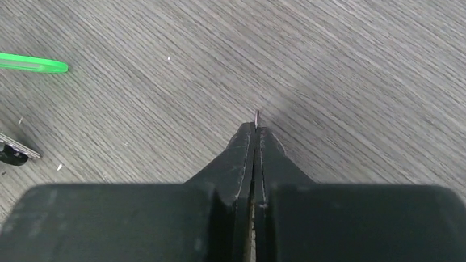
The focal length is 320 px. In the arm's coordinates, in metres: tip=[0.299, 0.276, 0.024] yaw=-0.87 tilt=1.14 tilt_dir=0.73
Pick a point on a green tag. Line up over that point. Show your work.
Green tag: at (14, 61)
Spot straight below the gripper: (254, 137)
Gap right in the image ≈ -0.113 m
Gap up in the image ≈ 0.033 m
Image right, in the arm's axes = (cos(yaw), sin(yaw)) = (cos(-0.87), sin(-0.87)) = (0.645, -0.764)
Image up, in the arm's axes = (-sin(yaw), cos(yaw)) = (0.764, 0.645)
Move = gap right × image right + gap up × image up = -0.113 × (0.645, -0.764) + 0.033 × (0.764, 0.645) = (-0.048, 0.108) m
Target = tip + move = (0.299, 0.276) + (-0.048, 0.108) = (0.251, 0.384) m
Length of the move = √((-0.048)² + 0.108²) = 0.118 m
Already lined up (within 0.02 m)? 0.118 ≥ 0.02, so no
